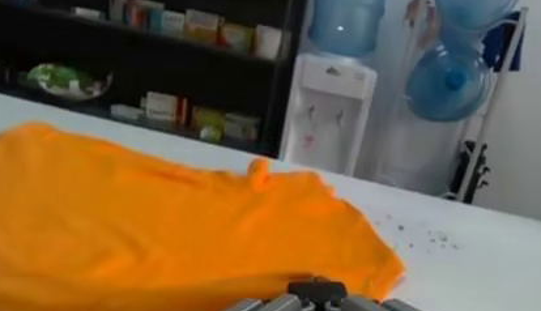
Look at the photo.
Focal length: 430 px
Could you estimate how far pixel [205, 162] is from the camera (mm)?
658 mm
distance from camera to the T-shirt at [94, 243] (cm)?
41.2 cm
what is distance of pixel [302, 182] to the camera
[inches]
24.7 in
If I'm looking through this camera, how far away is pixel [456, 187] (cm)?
179.4 cm
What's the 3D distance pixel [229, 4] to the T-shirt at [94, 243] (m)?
1.667 m
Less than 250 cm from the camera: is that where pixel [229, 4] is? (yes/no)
yes
